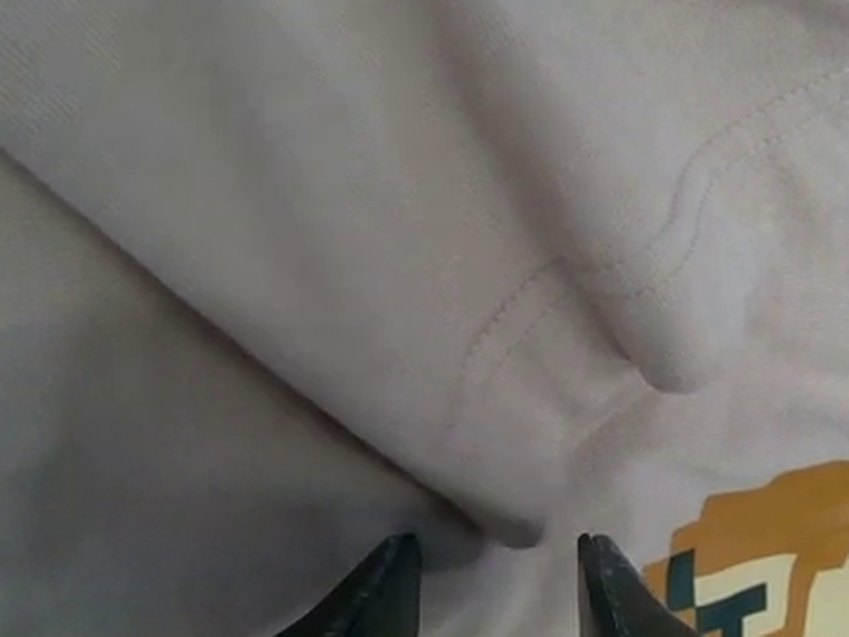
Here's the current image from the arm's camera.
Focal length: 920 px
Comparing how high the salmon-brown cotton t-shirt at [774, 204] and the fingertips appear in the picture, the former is higher.
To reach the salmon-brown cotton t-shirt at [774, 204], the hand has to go right.
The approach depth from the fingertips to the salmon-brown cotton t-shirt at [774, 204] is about 2.1 inches.
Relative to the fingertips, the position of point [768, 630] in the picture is lower.
